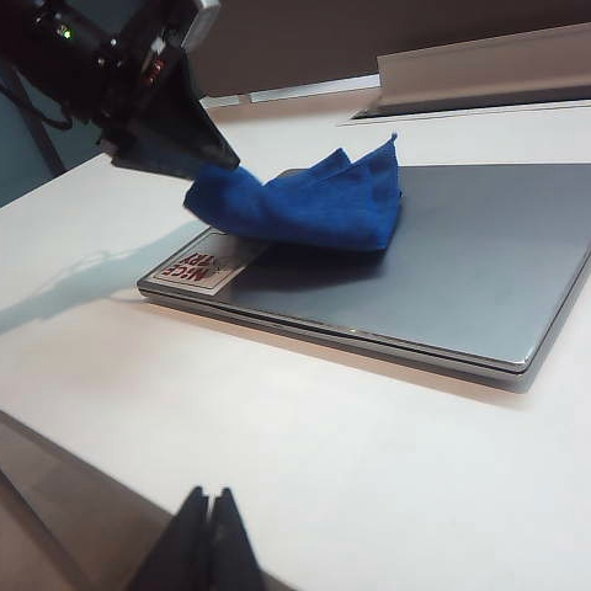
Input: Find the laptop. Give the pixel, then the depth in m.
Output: column 468, row 272, 0.352 metres
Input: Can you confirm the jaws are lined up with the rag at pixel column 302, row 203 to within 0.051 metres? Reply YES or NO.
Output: NO
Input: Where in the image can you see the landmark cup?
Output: I don't see any landmark cup in this image.
